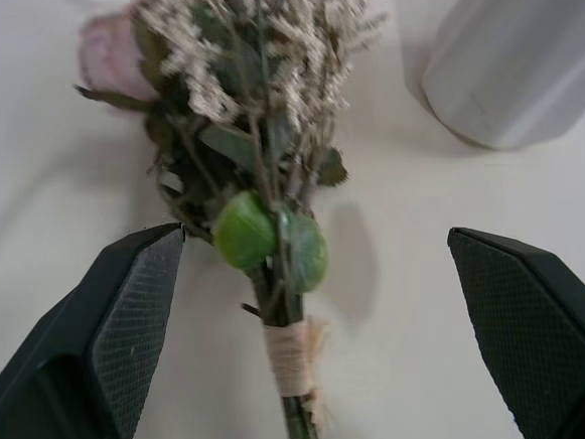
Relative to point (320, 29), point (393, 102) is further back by 2.9 inches.
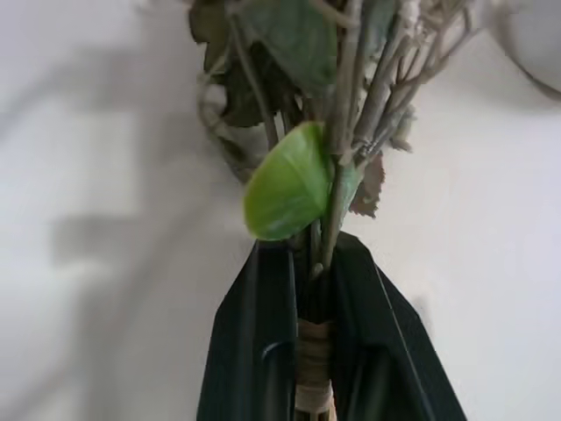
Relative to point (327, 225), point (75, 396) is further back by 1.6 inches.
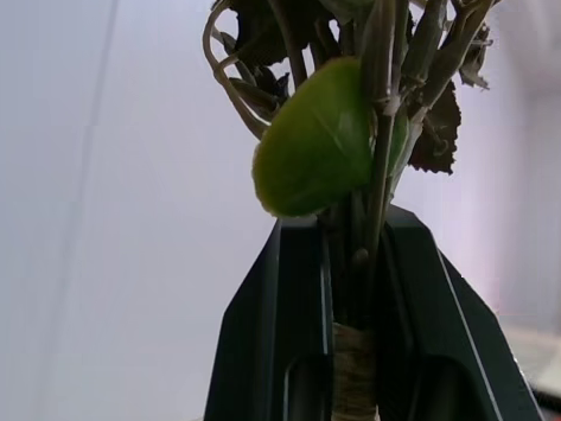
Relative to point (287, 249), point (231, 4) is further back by 1.3 inches.
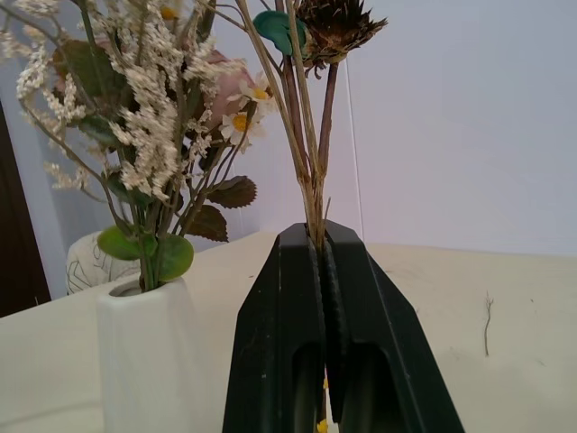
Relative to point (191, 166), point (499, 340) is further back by 7.3 inches.
